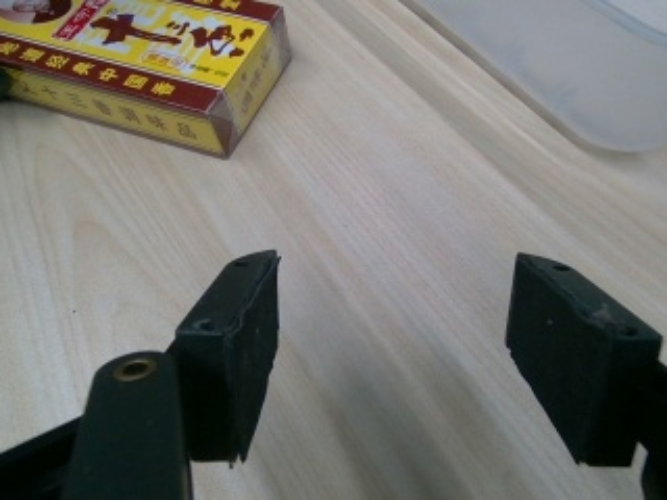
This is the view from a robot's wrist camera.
What distance is pixel (30, 211) from the camera at? 16 cm
Find any box and give the pixel. (128, 53)
Can you tell how far pixel (246, 390) is from the camera? 8 cm
